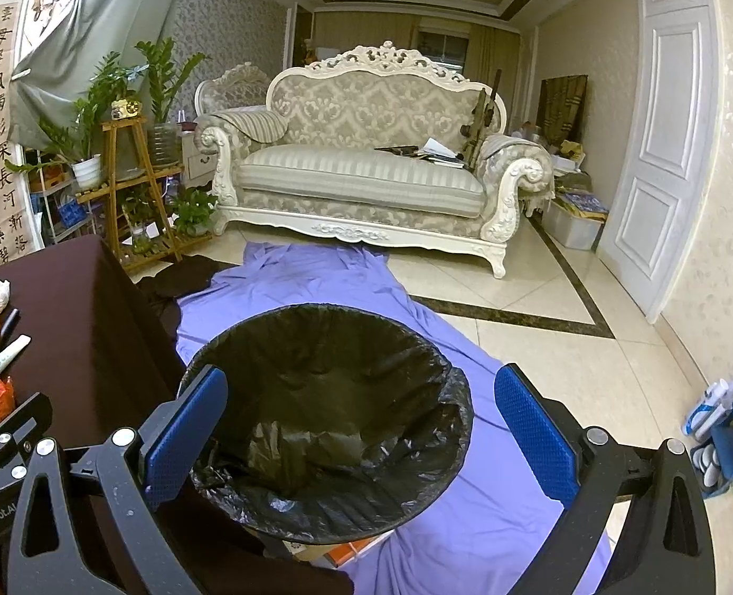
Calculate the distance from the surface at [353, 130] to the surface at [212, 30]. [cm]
219.7 centimetres
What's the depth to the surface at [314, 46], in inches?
161.3 inches
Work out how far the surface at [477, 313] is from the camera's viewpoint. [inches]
52.1 inches
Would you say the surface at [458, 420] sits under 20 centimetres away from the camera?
No
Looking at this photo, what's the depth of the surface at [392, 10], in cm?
373.3 centimetres
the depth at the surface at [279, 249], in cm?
160.2 centimetres
